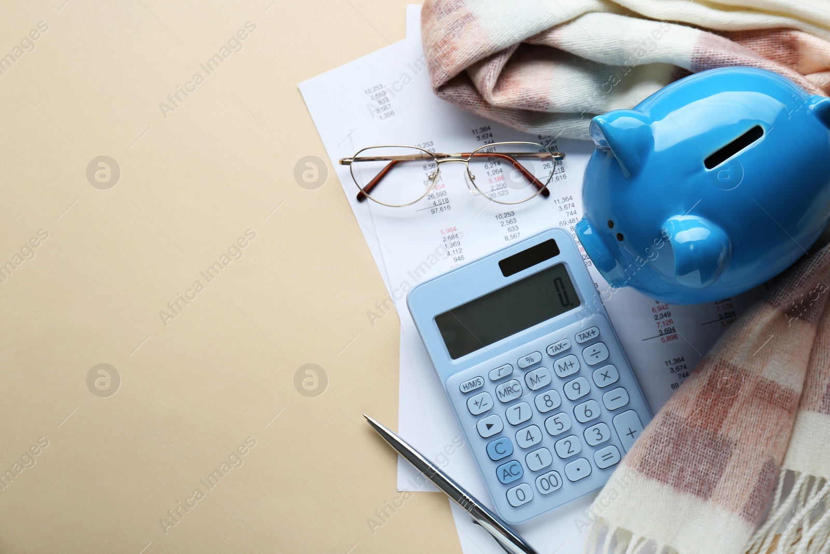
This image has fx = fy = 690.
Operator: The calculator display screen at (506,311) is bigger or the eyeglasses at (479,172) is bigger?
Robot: eyeglasses
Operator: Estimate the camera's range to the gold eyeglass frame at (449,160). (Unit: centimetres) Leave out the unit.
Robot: 42.5
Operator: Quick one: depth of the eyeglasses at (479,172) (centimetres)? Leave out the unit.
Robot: 43.0
